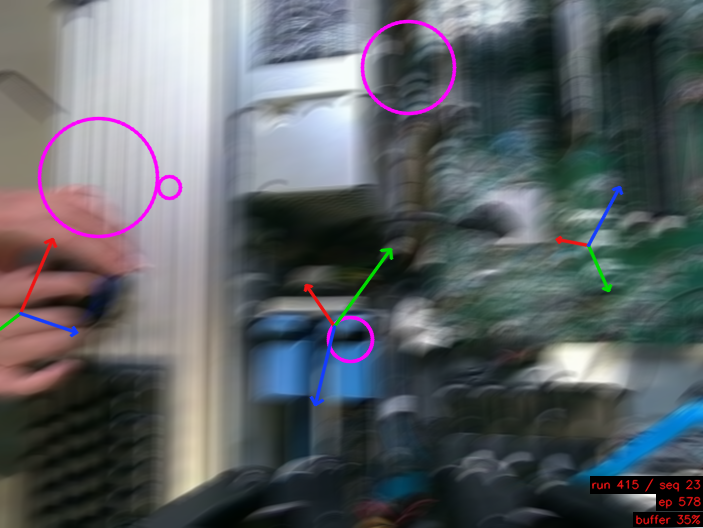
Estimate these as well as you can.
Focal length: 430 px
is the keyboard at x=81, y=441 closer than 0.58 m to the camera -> yes
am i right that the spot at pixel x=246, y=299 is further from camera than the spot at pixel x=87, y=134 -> no
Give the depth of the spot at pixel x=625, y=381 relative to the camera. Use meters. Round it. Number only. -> 0.32
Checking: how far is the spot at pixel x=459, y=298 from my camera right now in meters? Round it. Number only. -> 0.33
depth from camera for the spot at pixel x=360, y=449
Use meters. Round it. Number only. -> 0.21
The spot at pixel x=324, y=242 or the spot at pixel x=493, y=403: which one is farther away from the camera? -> spot at pixel x=324, y=242
